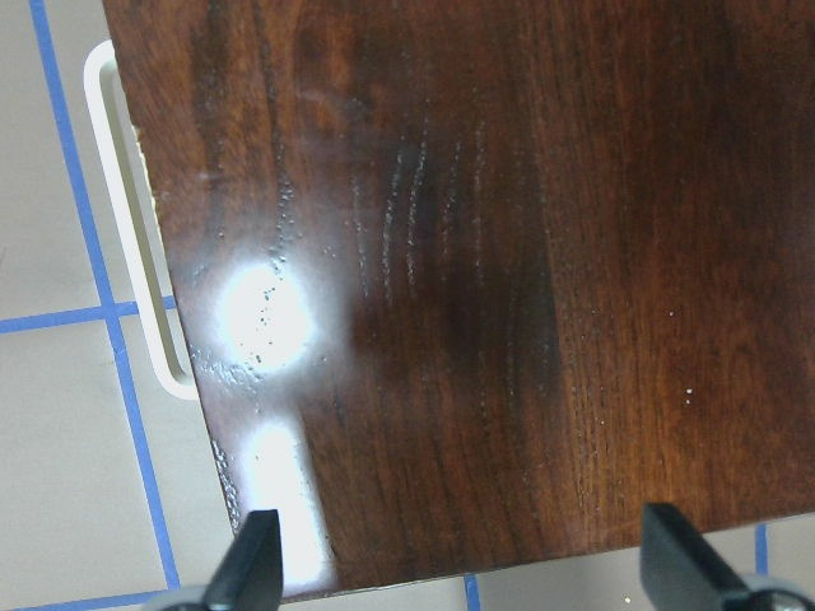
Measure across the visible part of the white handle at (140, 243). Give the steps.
Real size ≈ 16.2 cm
Endpoints: (93, 49), (178, 395)
Size in pixels = √((178 - 93)² + (395 - 49)²) = 356 px
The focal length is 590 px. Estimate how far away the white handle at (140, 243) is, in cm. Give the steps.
Distance from the camera = focal length · real size / size in pixels = 590 · 16.2 / 356 = 26.8 cm
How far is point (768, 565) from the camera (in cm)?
48.9
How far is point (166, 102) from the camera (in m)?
0.221
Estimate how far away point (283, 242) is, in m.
0.230
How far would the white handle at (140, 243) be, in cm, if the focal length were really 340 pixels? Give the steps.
Distance from the camera = focal length · real size / size in pixels = 340 · 16.2 / 356 = 15.5 cm
